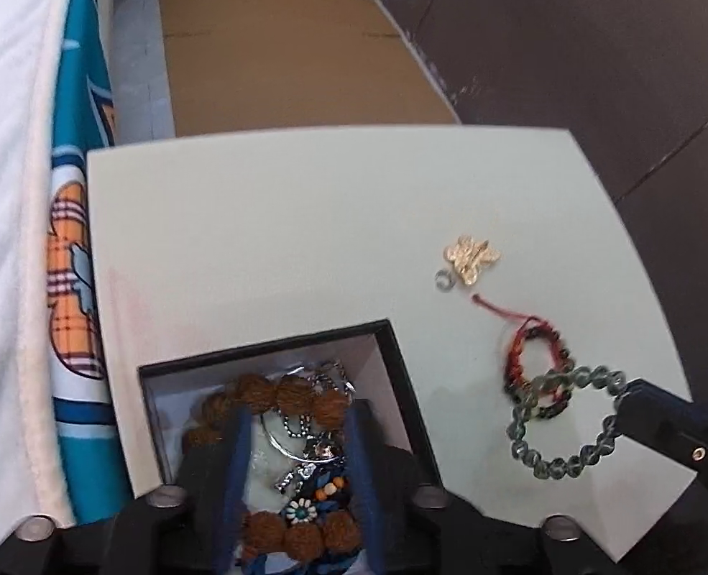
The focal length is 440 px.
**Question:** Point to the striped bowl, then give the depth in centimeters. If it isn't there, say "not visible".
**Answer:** not visible

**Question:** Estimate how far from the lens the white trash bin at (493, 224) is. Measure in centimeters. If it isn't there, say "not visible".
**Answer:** not visible

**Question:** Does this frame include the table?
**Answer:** yes

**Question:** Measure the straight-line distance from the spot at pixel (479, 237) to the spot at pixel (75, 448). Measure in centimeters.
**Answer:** 28.2

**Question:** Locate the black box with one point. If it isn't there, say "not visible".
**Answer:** (401, 382)

